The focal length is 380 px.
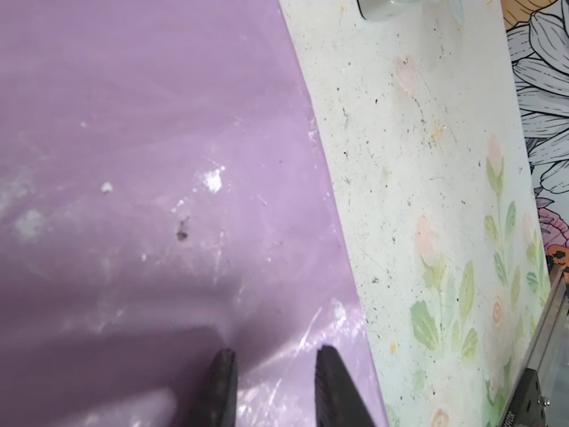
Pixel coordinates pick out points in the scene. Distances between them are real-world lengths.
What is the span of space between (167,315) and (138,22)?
2.36 inches

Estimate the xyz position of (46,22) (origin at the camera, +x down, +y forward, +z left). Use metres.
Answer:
(-0.032, 0.065, 0.043)

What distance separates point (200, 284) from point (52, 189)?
0.039 meters

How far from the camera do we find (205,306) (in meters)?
0.096

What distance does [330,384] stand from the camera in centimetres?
8.5

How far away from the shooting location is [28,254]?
6.8 cm

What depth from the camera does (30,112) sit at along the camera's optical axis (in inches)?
2.55

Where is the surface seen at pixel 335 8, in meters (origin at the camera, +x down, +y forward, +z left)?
(-0.129, 0.242, -0.034)

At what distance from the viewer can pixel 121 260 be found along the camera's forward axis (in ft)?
0.262

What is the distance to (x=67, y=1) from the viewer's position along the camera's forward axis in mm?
67

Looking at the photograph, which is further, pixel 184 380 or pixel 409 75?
pixel 409 75

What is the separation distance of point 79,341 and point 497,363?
454 millimetres

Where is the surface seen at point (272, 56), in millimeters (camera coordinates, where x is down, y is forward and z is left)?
(-42, 105, 4)

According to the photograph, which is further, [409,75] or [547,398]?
[547,398]

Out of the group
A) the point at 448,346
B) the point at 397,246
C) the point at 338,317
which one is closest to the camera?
the point at 338,317

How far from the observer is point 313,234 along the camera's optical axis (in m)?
0.117

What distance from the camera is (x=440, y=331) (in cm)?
34.2

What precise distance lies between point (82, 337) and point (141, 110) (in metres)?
0.043

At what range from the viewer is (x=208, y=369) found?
0.322 feet

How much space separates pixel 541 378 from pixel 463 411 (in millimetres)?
234

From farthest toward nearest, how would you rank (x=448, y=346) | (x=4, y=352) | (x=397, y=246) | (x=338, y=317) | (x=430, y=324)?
(x=448, y=346) > (x=430, y=324) > (x=397, y=246) > (x=338, y=317) > (x=4, y=352)

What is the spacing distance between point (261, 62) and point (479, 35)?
0.425 m

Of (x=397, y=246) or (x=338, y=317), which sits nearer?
(x=338, y=317)
